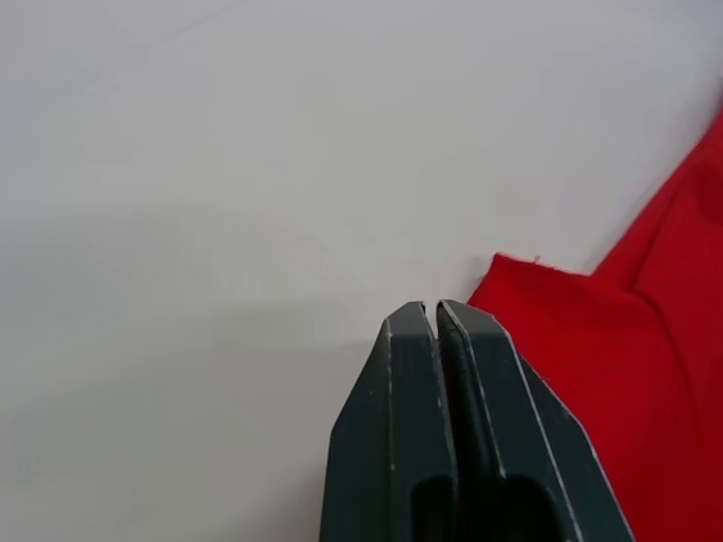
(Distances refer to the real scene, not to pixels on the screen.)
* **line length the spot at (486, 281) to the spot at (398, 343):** 7 cm
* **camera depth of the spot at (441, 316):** 9 cm
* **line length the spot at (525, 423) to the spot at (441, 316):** 3 cm
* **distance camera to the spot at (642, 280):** 14 cm
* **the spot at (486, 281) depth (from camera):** 14 cm
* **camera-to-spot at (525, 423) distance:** 6 cm
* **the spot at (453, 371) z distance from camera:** 7 cm
